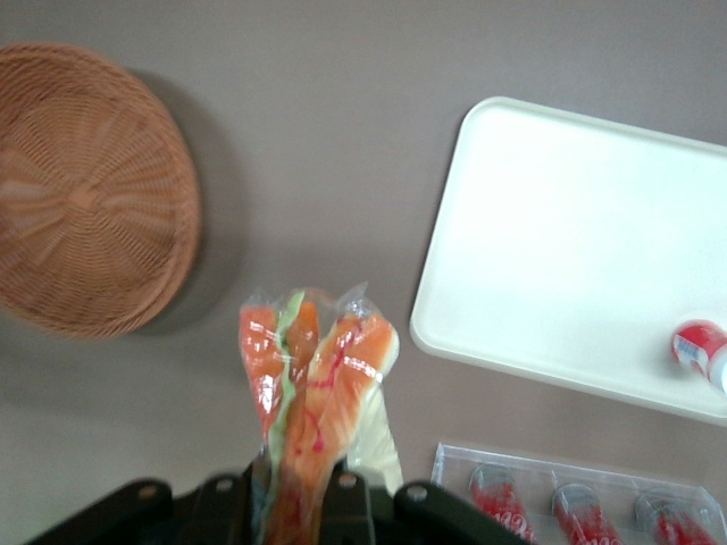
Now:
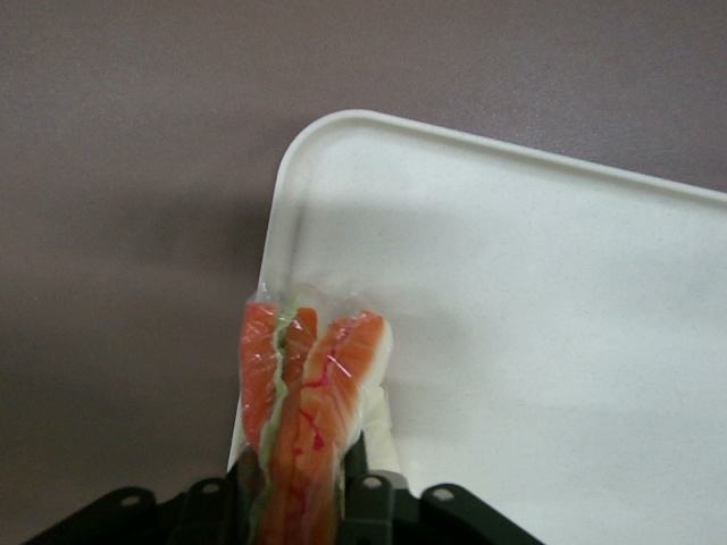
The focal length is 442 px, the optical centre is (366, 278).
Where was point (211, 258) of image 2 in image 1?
[418, 175]
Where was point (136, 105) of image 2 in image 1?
[388, 102]
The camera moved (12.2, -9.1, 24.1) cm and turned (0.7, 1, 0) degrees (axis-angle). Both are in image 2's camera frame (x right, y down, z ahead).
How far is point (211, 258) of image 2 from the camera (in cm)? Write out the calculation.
Match in image 1: (418, 175)
Lens distortion: small
Without the rotation = (418, 175) rotated by (-0.7, -1, 0) degrees = (410, 181)
Parallax in x = 410 - 211 = 199 px
Pixels from centre = 410 - 366 = 44 px
Depth = (focal length * move right - pixels from centre * move ahead) / parallax = (442 * 12.2 - 44 * 24.1) / 199 = (5392.4 - 1060.4) / 199 = 4332 / 199 = 21.8 cm
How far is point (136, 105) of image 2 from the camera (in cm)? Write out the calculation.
Match in image 1: (388, 102)
Lens distortion: small
Without the rotation = (388, 102) rotated by (-0.7, -1, 0) degrees = (380, 108)
Parallax in x = 380 - 136 = 244 px
Pixels from centre = 380 - 366 = 14 px
Depth = (focal length * move right - pixels from centre * move ahead) / parallax = (442 * 12.2 - 14 * 24.1) / 244 = (5392.4 - 337.4) / 244 = 5055 / 244 = 20.7 cm
